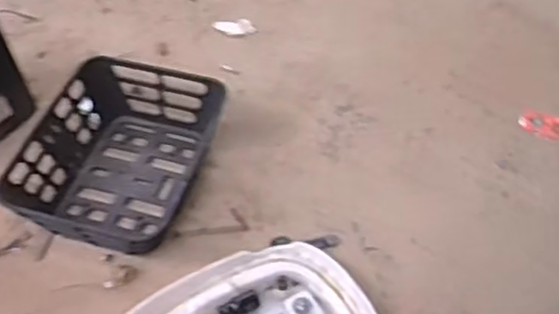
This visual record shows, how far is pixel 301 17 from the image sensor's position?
4.573 ft

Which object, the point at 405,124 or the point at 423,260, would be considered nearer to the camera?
the point at 423,260

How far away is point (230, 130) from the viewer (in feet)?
3.82

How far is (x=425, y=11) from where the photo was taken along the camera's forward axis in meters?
1.42

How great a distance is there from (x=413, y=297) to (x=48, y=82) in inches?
30.16

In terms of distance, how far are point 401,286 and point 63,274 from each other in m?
0.51

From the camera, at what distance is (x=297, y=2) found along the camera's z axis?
1.44 metres

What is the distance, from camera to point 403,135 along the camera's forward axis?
3.806 feet

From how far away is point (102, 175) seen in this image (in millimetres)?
1094

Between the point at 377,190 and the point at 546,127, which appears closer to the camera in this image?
the point at 377,190

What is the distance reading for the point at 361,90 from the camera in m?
1.24

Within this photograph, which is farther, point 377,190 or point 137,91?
point 137,91

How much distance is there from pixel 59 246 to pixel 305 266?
15.25 inches

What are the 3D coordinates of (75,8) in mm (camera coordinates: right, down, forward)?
(-450, -329, 1423)

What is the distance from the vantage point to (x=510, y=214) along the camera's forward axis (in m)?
1.07

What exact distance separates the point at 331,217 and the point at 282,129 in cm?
21.6

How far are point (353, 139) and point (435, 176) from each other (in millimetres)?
157

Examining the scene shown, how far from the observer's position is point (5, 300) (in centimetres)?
95.4

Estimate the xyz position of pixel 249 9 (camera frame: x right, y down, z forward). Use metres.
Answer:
(-0.065, -0.323, 1.414)

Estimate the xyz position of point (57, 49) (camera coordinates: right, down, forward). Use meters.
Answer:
(-0.457, -0.222, 1.326)

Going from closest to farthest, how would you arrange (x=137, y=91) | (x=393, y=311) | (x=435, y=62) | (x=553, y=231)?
(x=393, y=311)
(x=553, y=231)
(x=137, y=91)
(x=435, y=62)

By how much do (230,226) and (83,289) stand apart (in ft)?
0.78

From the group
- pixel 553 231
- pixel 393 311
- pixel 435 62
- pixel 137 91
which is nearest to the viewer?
pixel 393 311
